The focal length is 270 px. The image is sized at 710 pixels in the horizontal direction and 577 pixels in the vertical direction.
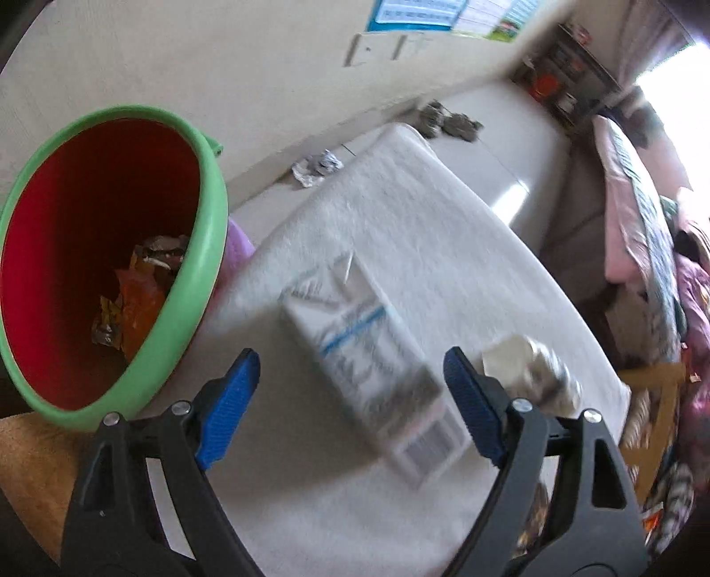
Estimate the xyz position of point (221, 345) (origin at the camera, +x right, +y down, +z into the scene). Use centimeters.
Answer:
(-7.4, 3.7, 13.6)

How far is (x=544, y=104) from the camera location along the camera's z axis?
4.842 feet

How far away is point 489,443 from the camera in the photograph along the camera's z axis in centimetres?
6.5

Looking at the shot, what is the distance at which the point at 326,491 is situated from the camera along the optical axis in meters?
0.127

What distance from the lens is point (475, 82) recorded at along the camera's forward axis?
1.081 meters

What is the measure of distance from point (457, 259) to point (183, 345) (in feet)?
0.611

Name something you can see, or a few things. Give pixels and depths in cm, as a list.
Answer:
- crushed cup (532, 373): 14.1 cm
- bin (208, 248): 12.4 cm
- carton (372, 355): 10.6 cm

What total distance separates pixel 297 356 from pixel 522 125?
1737 millimetres

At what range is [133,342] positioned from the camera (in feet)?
0.721

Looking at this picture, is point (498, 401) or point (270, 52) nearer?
point (498, 401)

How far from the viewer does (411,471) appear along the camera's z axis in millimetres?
96

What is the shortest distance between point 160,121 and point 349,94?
579mm

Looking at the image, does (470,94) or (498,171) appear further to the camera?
(470,94)

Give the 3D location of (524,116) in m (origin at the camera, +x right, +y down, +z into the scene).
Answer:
(1.081, -1.035, 1.247)

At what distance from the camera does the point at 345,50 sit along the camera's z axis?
1.367 ft

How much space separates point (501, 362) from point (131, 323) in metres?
0.353

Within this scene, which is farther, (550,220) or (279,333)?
(550,220)

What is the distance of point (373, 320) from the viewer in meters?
0.110
